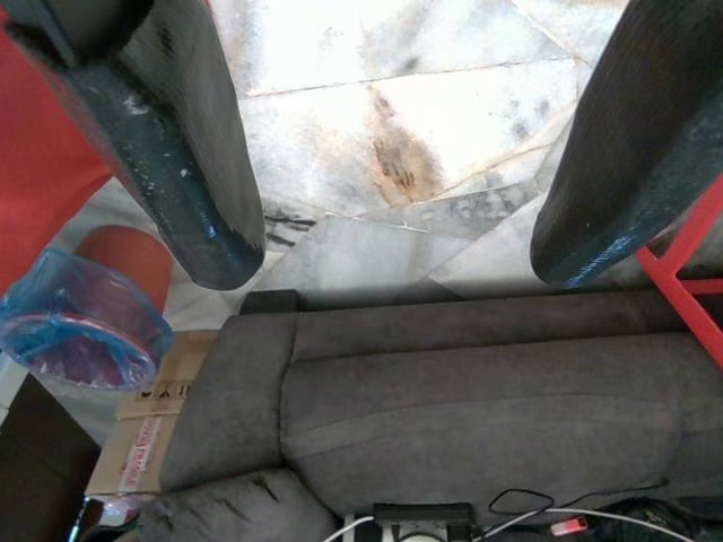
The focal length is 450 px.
When the surface at (660, 398) and the surface at (260, 41) are compared by distance to the camera, the closer is the surface at (260, 41).
When the surface at (23, 202) and the surface at (409, 102) are compared by distance to the camera, the closer is the surface at (23, 202).
When the surface at (593, 121) and the surface at (533, 473) are compared by distance to the camera, the closer is the surface at (593, 121).
